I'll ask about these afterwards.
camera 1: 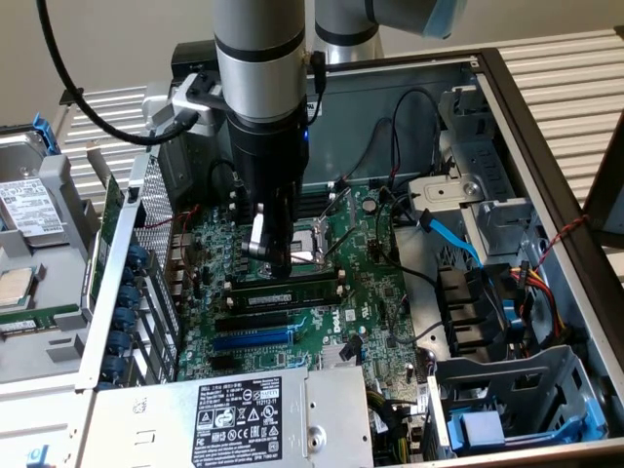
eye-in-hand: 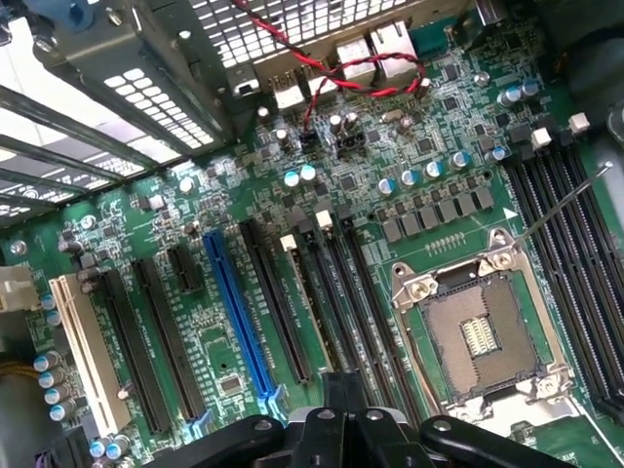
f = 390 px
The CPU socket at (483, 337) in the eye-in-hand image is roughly 0.078 m across.
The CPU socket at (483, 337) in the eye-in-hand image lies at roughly 0.205 m from the camera.
